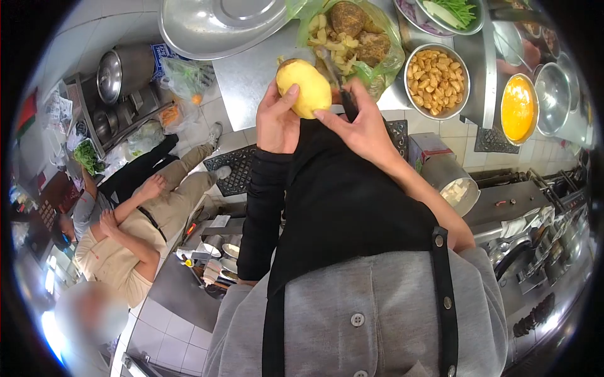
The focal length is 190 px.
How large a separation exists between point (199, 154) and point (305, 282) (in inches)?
56.95

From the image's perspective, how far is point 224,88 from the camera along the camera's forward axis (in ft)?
1.365

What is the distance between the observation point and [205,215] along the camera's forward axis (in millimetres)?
1711

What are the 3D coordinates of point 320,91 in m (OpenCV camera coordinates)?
(0.021, -0.157, 0.267)

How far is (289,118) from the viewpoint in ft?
1.040

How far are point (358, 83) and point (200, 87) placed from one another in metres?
1.236

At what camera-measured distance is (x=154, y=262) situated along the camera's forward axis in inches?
25.89

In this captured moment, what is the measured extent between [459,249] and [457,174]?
0.727m

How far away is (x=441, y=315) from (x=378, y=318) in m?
0.072

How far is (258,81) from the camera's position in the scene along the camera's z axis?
404 mm

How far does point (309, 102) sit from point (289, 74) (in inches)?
2.25

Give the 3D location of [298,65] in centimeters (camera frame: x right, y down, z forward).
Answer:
(-1.4, -20.1, 25.6)

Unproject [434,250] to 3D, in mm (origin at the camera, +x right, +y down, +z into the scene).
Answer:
(151, 68, 186)

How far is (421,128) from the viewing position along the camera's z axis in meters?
1.207

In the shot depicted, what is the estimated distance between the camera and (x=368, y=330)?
129 millimetres

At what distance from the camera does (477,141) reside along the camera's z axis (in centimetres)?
113.2

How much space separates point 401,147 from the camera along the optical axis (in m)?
1.329

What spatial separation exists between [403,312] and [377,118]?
0.253 metres
